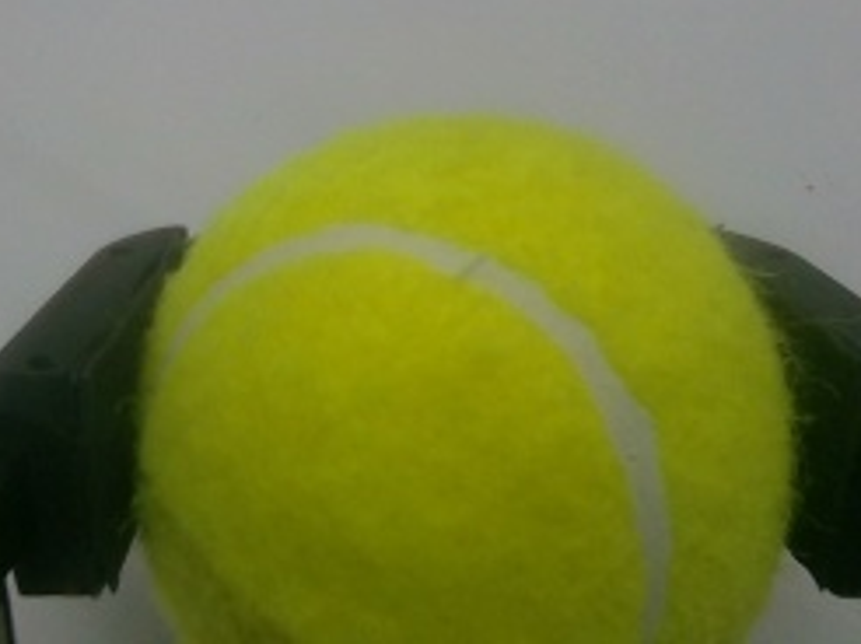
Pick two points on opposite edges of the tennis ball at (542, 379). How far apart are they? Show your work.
Actual size ≈ 5.9 cm
Edges: (145, 379), (782, 379)
Size in the image = 782 - 145 = 637 px
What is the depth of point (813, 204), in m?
0.15
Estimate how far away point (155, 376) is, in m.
0.07
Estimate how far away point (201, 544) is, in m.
0.07
